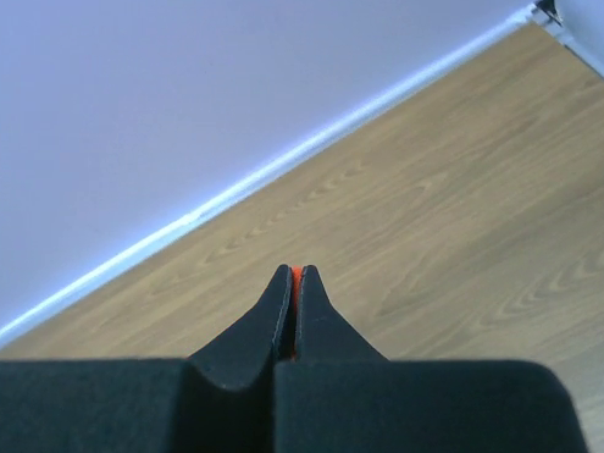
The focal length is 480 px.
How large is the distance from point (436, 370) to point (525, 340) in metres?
0.411

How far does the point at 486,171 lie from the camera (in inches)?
19.14

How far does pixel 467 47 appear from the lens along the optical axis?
58.1cm

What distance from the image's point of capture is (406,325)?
0.453 m

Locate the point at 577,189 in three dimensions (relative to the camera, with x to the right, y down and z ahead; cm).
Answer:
(25.4, -3.4, 43.0)

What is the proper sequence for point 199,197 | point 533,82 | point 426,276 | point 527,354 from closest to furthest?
point 527,354 < point 426,276 < point 533,82 < point 199,197

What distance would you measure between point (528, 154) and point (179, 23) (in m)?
0.380

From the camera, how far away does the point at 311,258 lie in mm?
546

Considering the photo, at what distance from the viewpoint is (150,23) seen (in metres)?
0.484

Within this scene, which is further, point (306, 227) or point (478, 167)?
point (306, 227)

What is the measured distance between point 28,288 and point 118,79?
0.403 meters

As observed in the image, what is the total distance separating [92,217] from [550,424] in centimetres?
70.3

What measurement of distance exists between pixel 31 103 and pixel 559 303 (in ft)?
1.838

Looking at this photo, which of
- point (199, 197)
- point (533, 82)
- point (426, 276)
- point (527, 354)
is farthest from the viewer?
point (199, 197)

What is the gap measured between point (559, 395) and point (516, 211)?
459 mm

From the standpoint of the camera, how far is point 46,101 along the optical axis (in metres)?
0.522

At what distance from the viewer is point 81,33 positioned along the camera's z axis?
47.6cm

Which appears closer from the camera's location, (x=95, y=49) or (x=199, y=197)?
(x=95, y=49)

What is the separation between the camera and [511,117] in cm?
50.1

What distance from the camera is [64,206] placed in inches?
25.19

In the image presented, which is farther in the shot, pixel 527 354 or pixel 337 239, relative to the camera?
pixel 337 239

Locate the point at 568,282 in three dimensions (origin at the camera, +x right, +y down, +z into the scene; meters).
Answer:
(0.226, 0.048, 0.399)

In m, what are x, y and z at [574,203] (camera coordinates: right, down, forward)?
(0.248, -0.021, 0.426)
